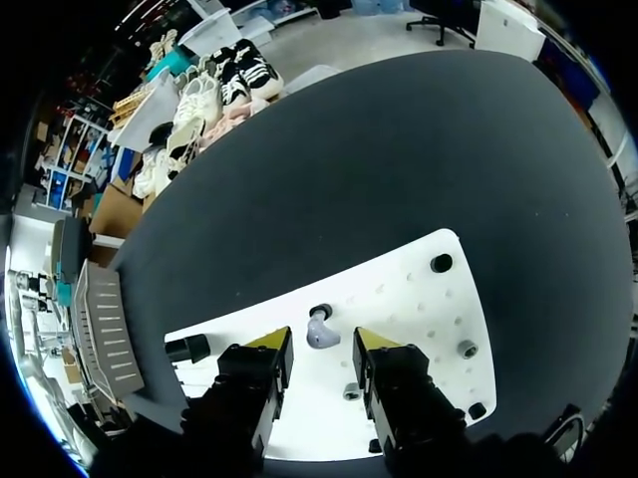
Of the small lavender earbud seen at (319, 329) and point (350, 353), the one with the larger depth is point (350, 353).
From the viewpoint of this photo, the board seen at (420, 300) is 119 millimetres away.
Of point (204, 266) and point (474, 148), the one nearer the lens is point (474, 148).
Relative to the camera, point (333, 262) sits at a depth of 144 millimetres.
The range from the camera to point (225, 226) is 174 millimetres.
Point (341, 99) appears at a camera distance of 160 millimetres.
